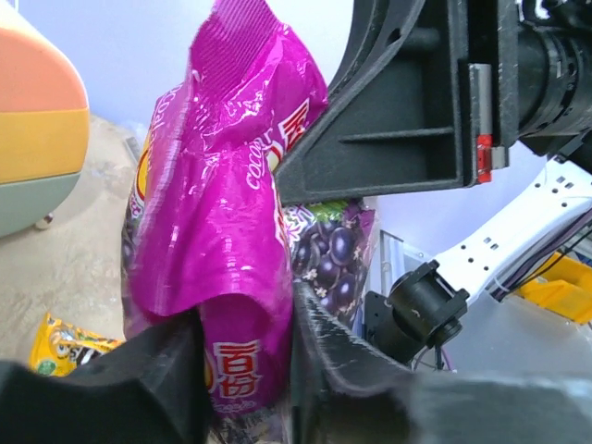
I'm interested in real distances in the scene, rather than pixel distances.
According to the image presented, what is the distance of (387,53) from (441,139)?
0.139 ft

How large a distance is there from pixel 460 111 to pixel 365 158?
1.69 inches

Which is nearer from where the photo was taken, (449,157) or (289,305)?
(289,305)

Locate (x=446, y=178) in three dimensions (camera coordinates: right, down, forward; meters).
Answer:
(0.063, -0.019, 0.171)

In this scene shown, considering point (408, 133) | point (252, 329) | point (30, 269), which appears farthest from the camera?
point (30, 269)

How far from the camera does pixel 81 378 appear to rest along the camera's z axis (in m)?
0.060

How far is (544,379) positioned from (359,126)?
14.0 centimetres

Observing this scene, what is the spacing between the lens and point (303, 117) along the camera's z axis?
14.8cm

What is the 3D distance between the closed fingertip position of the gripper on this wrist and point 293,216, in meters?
0.033

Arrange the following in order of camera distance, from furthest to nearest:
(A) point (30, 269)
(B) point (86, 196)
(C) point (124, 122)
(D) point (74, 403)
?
(C) point (124, 122), (B) point (86, 196), (A) point (30, 269), (D) point (74, 403)

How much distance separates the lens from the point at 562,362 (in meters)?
0.750

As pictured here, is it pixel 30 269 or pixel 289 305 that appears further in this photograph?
pixel 30 269

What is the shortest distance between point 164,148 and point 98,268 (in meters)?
0.424

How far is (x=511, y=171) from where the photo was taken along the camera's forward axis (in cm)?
69.0

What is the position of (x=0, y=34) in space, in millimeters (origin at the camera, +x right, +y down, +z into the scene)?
(-236, -150, 303)

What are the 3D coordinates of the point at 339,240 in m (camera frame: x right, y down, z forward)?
(0.017, 0.007, 0.161)

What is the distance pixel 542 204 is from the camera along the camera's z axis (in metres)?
0.459

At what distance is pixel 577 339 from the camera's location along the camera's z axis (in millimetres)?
842

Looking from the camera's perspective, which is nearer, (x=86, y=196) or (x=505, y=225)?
(x=505, y=225)

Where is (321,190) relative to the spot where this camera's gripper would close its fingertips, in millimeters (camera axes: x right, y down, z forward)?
(25, -39, 11)

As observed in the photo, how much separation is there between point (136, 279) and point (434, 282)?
0.429 metres

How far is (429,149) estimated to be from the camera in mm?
175

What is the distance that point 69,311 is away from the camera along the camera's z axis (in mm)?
413

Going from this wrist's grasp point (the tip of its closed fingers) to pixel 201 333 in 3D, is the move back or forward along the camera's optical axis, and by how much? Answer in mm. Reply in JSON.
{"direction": "back", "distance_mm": 46}

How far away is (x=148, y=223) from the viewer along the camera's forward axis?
0.100 metres

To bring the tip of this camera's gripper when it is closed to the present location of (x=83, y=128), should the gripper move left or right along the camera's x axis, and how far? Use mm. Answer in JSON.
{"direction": "left", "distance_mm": 211}

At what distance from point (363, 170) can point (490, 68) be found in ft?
0.217
